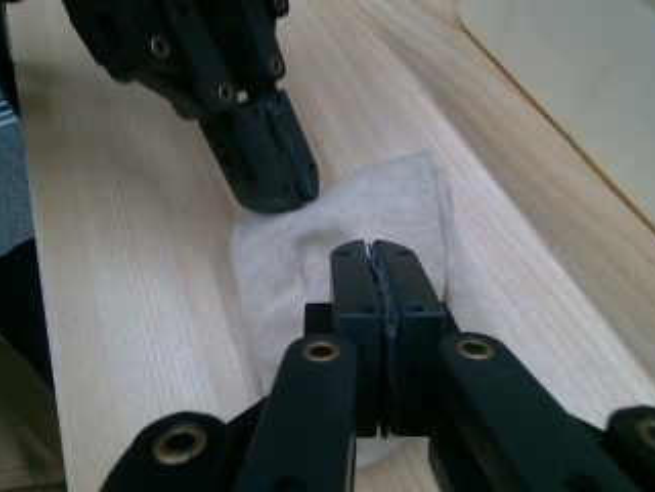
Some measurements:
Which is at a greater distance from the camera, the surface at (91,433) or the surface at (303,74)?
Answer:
surface at (303,74)
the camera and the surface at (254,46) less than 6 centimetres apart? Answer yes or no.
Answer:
No.
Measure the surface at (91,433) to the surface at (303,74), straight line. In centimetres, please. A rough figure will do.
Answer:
19
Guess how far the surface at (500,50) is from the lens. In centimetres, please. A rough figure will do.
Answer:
22
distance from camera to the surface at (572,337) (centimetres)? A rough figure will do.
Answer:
16
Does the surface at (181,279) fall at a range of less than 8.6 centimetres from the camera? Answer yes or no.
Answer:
No.
